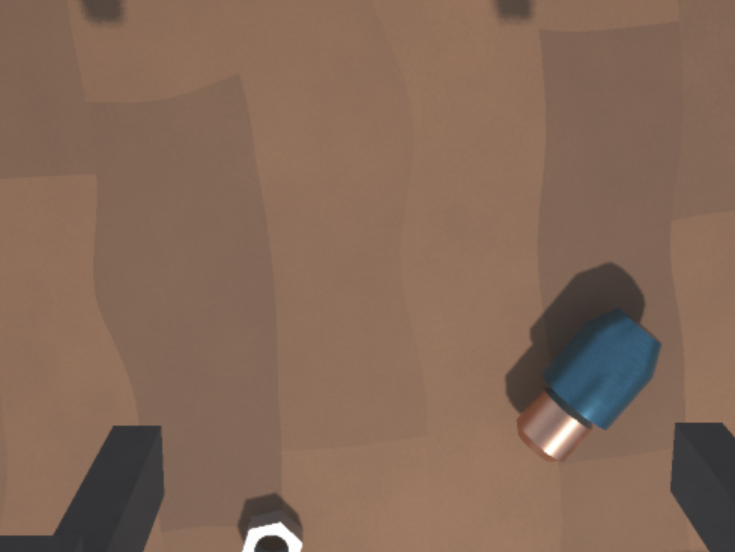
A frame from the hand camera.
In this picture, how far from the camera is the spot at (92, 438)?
About 255 millimeters.

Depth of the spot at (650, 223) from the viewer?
Roughly 246 millimeters from the viewpoint.

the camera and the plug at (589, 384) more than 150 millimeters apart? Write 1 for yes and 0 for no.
1

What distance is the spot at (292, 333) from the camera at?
250 millimeters.

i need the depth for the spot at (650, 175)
It's about 243 millimeters away.

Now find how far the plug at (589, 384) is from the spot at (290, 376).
My estimate is 68 millimeters.

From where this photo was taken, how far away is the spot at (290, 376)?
Somewhere near 252 millimeters.

